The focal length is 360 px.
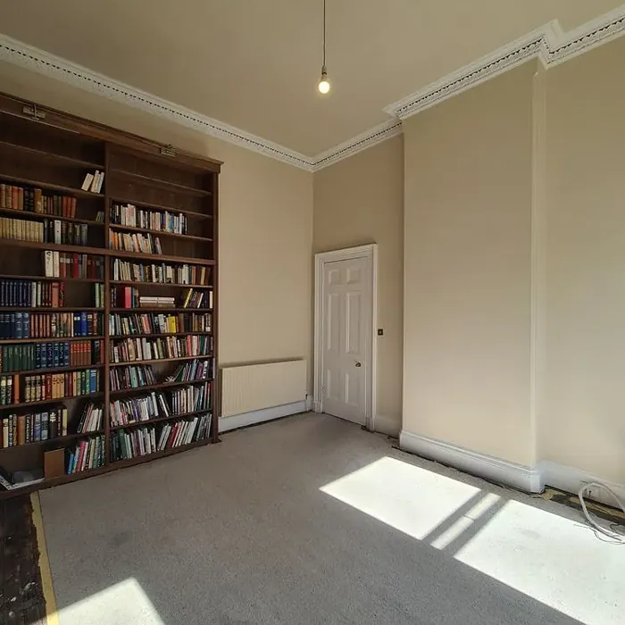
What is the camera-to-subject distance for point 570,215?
2793 millimetres

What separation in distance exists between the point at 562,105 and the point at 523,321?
1.73m

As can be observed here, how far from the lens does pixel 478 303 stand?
3.12 meters

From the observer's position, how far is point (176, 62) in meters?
3.00

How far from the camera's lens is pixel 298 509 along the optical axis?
8.28ft

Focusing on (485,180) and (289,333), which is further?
(289,333)

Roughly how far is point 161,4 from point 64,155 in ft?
4.77

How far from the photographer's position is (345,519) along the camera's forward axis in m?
2.41

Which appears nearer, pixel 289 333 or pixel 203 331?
pixel 203 331

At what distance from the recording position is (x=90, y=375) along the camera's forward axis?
2.99m

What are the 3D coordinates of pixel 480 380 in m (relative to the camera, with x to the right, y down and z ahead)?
(1.45, 0.59, 3.10)

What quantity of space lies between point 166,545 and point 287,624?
3.01 ft

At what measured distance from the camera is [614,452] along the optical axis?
2.60 m

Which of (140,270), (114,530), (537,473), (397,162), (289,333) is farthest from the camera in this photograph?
(289,333)

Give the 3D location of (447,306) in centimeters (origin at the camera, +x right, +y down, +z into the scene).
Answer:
(125, -5, 333)

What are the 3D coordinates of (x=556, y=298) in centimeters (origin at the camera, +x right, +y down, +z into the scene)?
(194, -11, 286)

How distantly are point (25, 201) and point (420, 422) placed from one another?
3.86m

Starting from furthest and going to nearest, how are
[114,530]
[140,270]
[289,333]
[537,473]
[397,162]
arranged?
[289,333] > [397,162] > [140,270] > [537,473] > [114,530]

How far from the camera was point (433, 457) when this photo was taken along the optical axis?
3391mm

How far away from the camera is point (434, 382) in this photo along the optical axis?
3424 mm

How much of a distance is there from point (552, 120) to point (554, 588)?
3200 mm

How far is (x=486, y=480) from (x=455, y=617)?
1532 mm

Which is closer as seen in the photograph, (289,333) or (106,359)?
(106,359)
